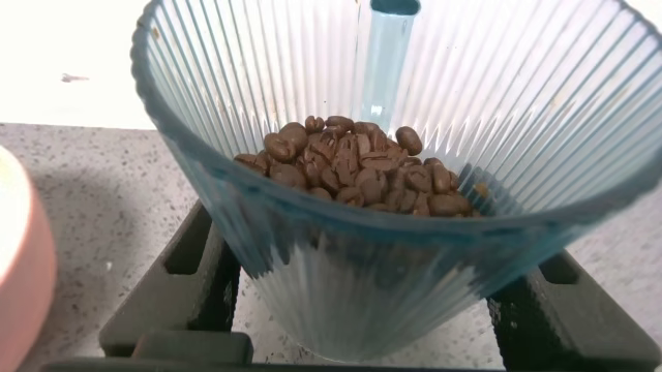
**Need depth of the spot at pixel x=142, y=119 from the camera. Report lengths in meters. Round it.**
0.26 meters.

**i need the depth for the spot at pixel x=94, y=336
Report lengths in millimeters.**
162 millimeters.

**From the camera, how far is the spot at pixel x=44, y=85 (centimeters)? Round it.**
24 centimeters.

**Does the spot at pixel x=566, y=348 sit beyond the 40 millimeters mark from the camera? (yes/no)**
Yes.

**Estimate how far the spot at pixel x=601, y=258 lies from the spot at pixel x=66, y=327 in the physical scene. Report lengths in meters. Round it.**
0.32 meters.

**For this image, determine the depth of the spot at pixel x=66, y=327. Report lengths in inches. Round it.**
6 inches.

